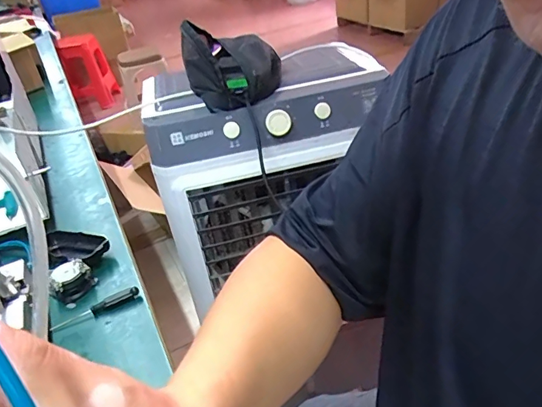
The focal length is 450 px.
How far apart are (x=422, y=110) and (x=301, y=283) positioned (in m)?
0.152

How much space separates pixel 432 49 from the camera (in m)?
0.288

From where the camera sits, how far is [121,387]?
6.63 inches

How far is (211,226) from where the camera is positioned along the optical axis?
77.9 centimetres

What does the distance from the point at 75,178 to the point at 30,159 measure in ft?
0.497

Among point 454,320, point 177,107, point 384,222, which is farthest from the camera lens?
point 177,107

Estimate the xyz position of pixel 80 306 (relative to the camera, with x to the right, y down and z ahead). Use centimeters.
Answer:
(-24.3, 13.1, 57.5)

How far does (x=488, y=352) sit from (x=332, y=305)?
140mm

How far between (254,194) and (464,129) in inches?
20.44

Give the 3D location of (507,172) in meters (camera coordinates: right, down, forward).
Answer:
(0.119, -0.016, 0.228)

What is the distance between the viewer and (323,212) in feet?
1.186

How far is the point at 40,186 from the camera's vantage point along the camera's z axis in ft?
2.360

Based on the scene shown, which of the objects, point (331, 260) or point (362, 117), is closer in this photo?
point (331, 260)

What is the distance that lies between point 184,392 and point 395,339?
181mm

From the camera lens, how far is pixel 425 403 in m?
0.302

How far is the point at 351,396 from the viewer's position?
0.560 metres

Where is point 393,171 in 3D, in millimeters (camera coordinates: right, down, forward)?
(84, -22, 309)

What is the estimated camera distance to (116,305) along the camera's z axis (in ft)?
1.849

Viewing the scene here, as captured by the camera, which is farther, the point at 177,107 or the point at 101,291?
the point at 177,107

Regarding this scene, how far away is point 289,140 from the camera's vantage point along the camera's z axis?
715mm

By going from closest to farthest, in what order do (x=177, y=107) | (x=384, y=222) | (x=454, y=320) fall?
1. (x=454, y=320)
2. (x=384, y=222)
3. (x=177, y=107)

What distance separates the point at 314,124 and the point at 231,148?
0.137 meters

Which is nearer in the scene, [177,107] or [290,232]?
[290,232]
